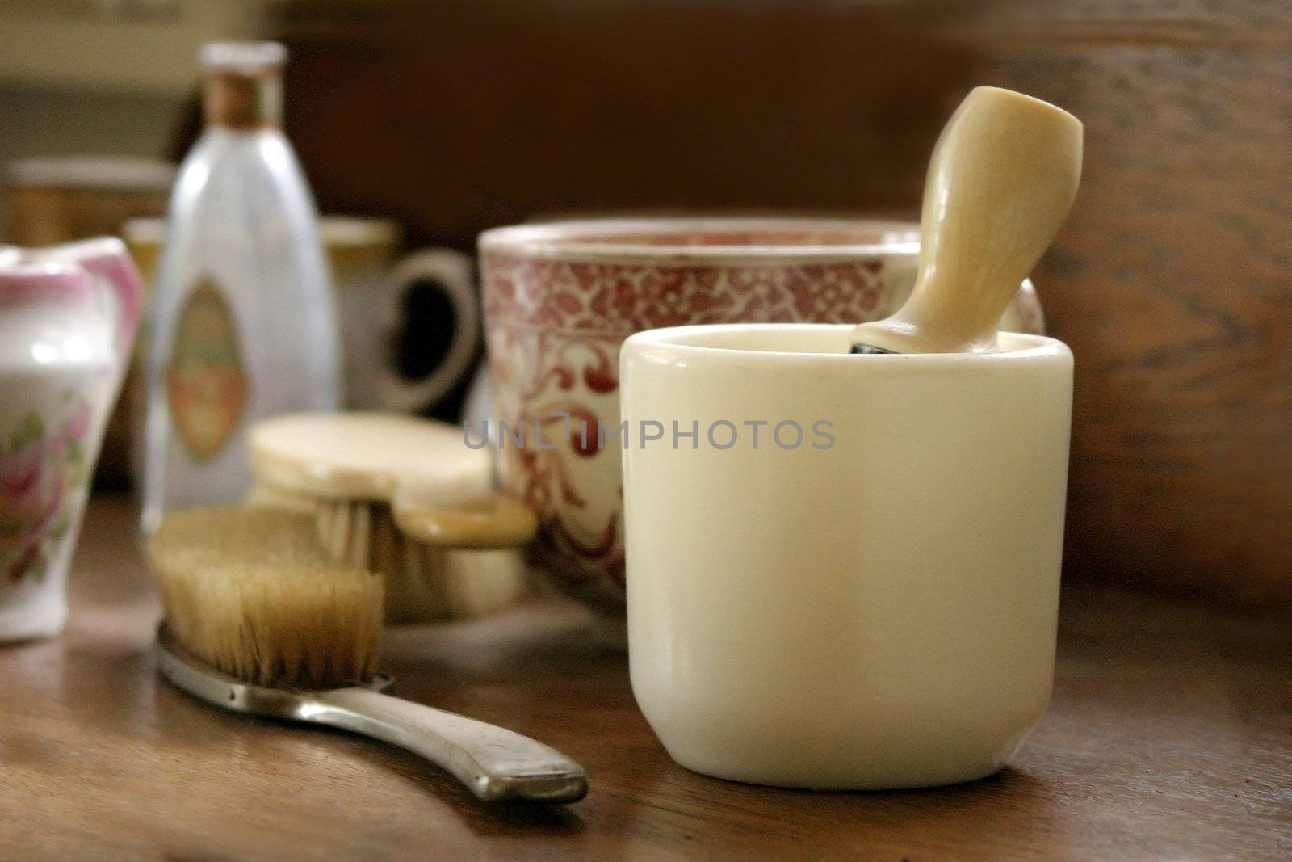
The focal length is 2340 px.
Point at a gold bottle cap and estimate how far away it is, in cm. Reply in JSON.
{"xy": [243, 84], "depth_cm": 67.3}
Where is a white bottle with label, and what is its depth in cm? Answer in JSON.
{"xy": [237, 291], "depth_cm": 67.3}
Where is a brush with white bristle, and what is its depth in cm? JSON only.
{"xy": [314, 646], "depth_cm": 49.8}
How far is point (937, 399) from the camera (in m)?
0.439
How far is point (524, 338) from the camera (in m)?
0.547
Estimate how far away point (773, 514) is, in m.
0.444
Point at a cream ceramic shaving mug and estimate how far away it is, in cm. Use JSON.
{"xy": [841, 549], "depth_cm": 44.2}
